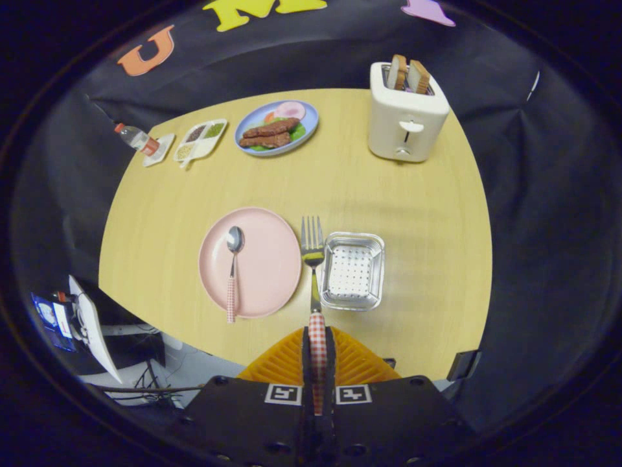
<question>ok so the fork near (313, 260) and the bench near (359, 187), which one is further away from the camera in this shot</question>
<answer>The bench.</answer>
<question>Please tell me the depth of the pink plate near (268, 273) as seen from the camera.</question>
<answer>Roughly 350 mm.</answer>
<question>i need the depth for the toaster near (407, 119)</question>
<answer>Roughly 242 mm.</answer>
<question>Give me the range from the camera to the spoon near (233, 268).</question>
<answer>Roughly 355 mm.</answer>
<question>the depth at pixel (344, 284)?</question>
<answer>Roughly 319 mm.</answer>
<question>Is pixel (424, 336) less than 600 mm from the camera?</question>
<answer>Yes.</answer>
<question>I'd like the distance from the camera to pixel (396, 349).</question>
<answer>Roughly 279 mm.</answer>
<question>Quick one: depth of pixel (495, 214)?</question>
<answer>Roughly 300 mm.</answer>
